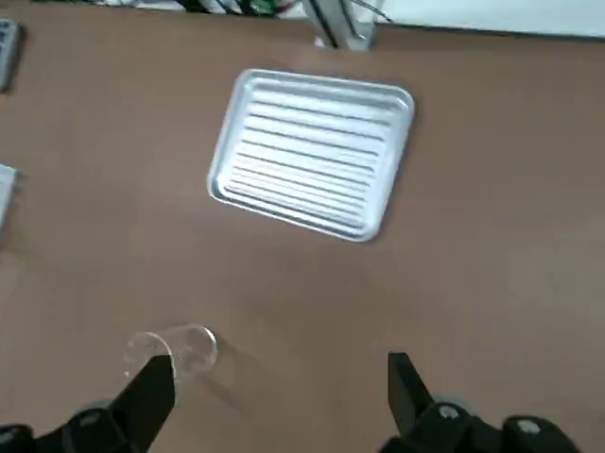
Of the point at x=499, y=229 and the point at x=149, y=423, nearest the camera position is the point at x=149, y=423.
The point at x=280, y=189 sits 50.5 cm from the camera.
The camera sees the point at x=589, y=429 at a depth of 35.9 cm.
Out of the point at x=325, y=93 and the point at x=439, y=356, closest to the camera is the point at x=439, y=356.
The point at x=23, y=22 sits 75.5 cm from the camera.
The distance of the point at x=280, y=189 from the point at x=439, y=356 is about 28.8 cm.
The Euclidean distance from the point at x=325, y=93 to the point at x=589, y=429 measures 47.5 cm.
